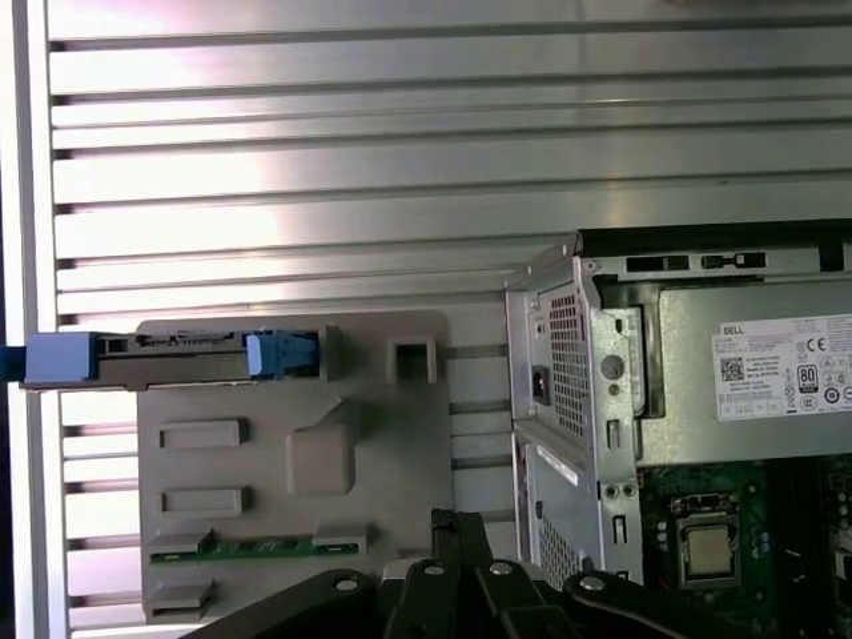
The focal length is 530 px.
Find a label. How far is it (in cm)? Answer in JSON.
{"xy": [779, 366], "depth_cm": 22.8}
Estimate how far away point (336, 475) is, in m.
0.232
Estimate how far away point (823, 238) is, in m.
0.219
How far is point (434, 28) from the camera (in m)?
0.387
